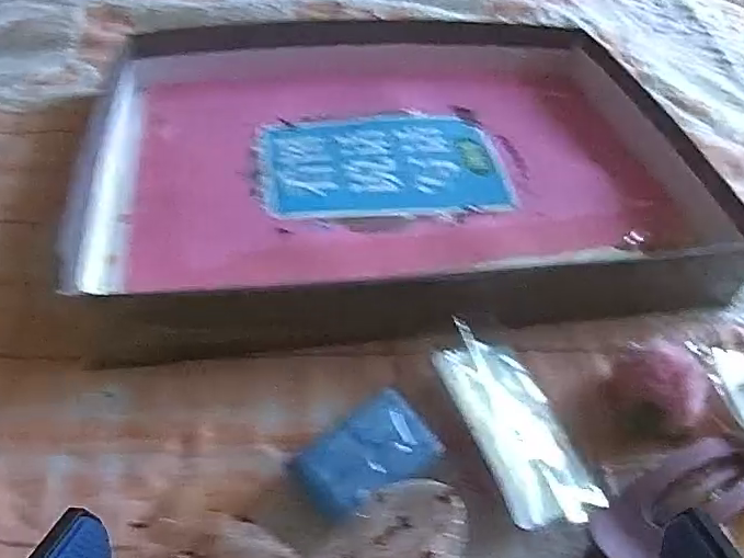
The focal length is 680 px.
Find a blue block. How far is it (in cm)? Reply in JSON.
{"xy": [384, 444], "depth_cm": 21.3}
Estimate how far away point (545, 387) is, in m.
0.259
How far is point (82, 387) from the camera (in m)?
0.236
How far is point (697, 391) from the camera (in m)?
0.238
